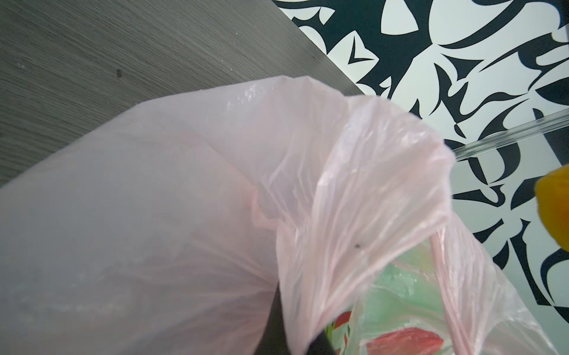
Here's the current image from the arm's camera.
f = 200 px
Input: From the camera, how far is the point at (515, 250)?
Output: 23.6 in
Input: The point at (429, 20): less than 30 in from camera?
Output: Yes
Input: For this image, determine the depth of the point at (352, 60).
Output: 21.2 in
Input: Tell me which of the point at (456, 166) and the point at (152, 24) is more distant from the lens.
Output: The point at (456, 166)
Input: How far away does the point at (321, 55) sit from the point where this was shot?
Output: 18.8 in
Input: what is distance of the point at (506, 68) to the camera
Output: 20.7 in
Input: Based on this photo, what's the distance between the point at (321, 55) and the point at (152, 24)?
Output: 13.9 in
